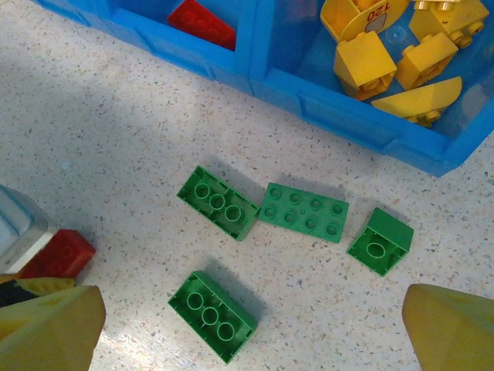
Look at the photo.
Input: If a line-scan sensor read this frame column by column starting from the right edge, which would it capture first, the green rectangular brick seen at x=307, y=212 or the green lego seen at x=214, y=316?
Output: the green rectangular brick
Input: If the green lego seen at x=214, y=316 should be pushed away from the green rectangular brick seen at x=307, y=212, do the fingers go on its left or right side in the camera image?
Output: right
